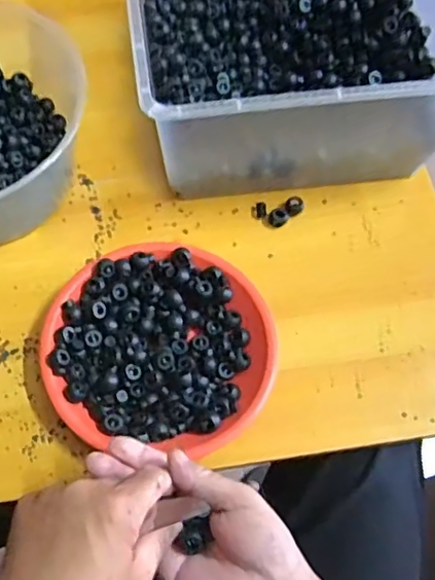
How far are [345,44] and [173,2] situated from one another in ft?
0.591

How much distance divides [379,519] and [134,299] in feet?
0.932

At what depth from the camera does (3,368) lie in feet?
1.693

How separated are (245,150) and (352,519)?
336 mm

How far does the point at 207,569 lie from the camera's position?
1.259 feet

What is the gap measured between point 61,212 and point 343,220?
273 mm

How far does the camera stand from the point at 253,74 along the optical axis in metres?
0.657

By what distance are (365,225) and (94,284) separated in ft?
0.873

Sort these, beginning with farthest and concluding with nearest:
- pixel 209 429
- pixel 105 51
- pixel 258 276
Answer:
1. pixel 105 51
2. pixel 258 276
3. pixel 209 429

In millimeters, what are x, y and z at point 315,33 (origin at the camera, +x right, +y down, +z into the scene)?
(95, -253, 649)

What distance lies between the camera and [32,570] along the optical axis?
0.323 metres

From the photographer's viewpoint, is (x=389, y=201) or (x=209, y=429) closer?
(x=209, y=429)

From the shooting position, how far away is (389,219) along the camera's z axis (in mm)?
608

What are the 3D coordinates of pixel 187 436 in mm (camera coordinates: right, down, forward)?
(-24, 119, 482)

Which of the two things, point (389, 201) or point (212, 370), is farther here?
point (389, 201)

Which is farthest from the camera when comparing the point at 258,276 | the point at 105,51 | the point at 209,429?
the point at 105,51

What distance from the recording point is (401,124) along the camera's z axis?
569 mm

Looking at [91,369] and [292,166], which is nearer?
[91,369]

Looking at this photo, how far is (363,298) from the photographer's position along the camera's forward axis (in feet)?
1.873

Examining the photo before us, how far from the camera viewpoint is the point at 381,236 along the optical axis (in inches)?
23.55

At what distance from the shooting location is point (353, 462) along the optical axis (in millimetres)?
521

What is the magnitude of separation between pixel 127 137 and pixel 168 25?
11.8 cm

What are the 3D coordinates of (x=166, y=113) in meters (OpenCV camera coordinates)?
(-0.040, -0.132, 0.473)
